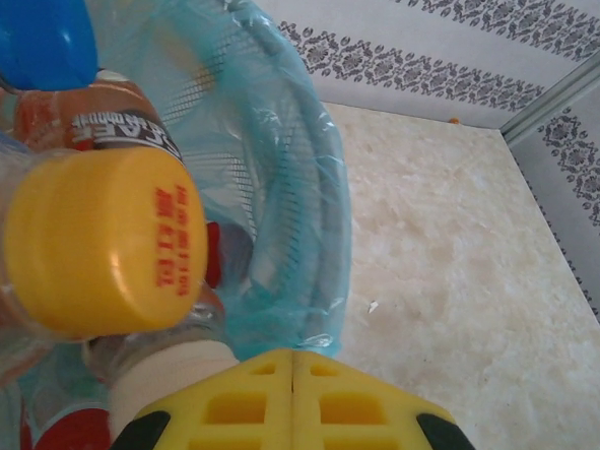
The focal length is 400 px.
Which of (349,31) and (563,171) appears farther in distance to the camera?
(563,171)

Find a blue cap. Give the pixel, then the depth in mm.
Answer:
[32, 26], 95 mm

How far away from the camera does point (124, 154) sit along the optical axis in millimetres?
61

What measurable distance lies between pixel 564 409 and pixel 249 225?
58.9 centimetres

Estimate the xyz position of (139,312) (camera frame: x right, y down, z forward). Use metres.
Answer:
(-0.023, 0.013, 0.057)

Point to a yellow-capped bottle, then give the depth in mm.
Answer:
[98, 244], 53 mm

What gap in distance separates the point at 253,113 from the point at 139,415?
139mm

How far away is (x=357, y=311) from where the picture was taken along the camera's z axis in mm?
470

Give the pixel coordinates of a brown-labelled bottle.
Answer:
[115,123]

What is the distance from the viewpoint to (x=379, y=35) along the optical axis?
0.551m

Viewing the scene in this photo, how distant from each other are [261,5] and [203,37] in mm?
326

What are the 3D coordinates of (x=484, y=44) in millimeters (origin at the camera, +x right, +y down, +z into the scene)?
(285, -279, 617)

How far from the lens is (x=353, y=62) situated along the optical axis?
1.915 feet

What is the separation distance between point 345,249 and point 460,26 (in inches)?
22.51

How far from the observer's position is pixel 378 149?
624 millimetres

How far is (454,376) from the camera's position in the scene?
0.488 meters

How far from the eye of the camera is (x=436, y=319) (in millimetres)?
517

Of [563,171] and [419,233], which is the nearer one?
[419,233]

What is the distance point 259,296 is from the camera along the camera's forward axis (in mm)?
138

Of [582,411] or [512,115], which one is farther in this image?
[512,115]
